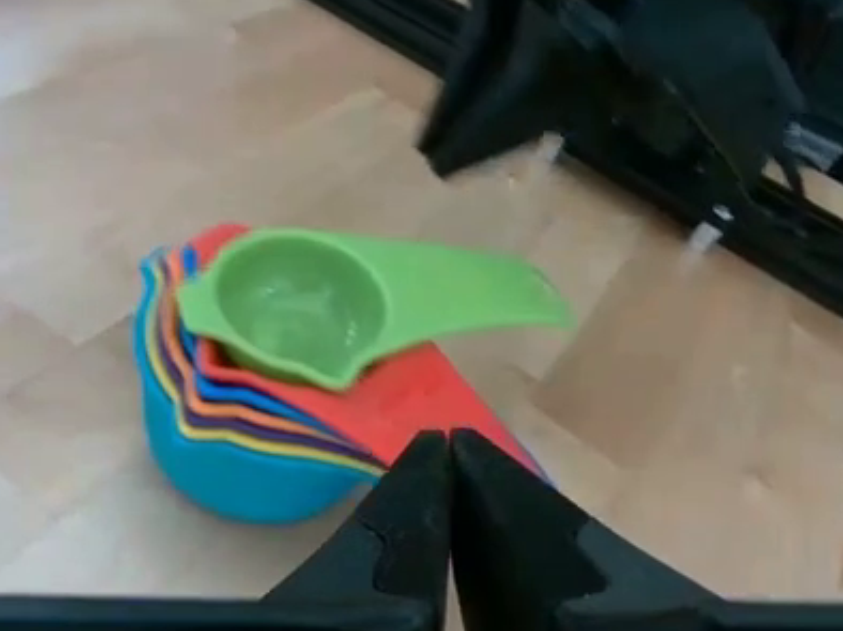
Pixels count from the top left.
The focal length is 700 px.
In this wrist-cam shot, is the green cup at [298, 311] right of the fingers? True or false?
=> False
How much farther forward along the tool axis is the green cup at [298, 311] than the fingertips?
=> Approximately 103mm
